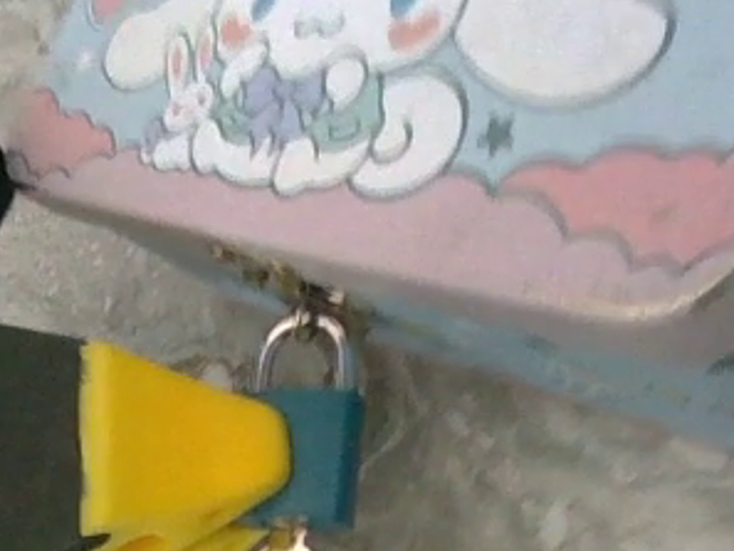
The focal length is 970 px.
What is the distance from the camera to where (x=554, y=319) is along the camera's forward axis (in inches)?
4.81

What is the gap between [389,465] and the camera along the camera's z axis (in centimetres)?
21.4

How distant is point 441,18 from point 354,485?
7.8 cm

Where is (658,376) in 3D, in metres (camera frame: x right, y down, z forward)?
(0.039, 0.014, 0.136)

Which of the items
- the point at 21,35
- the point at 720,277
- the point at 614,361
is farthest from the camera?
the point at 21,35

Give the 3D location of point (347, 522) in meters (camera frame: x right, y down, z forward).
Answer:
(-0.004, 0.042, 0.164)

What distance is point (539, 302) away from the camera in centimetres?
12.0

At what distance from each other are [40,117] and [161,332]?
0.274 feet

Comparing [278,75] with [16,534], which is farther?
[278,75]

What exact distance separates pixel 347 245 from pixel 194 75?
0.062m

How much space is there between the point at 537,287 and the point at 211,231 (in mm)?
65

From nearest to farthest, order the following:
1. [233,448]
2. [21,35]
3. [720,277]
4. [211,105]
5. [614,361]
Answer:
[720,277]
[614,361]
[233,448]
[211,105]
[21,35]

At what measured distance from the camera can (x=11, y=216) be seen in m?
0.359

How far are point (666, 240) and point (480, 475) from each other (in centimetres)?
9.8

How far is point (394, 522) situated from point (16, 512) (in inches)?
3.55

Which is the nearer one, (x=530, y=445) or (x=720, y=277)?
(x=720, y=277)

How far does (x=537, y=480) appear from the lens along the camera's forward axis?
0.193 metres

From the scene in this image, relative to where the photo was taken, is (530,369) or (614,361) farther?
(530,369)

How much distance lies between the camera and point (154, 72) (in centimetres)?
19.4

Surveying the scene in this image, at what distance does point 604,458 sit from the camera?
0.187 meters

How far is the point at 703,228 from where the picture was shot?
4.35 inches

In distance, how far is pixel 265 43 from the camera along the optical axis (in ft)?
0.575

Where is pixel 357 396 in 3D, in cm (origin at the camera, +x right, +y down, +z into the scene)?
(-0.2, 2.1, 16.9)
